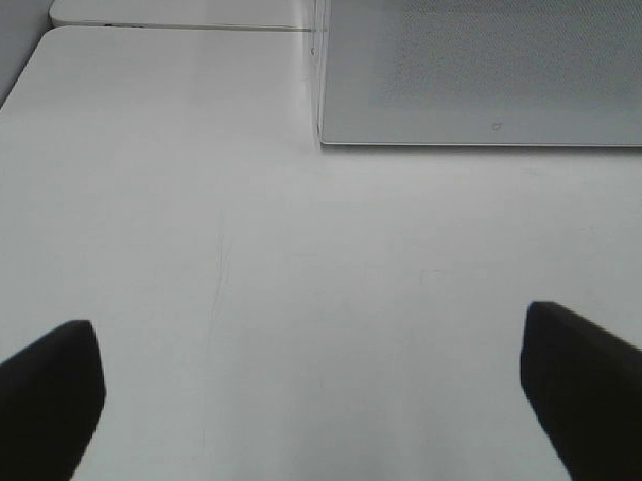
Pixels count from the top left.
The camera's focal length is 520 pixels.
the point at (128, 273) vs the point at (381, 450) closest: the point at (381, 450)
the point at (569, 332)-to-point at (551, 150) depth gap: 44.9 cm
the point at (133, 146) depth estimate: 53.9 cm
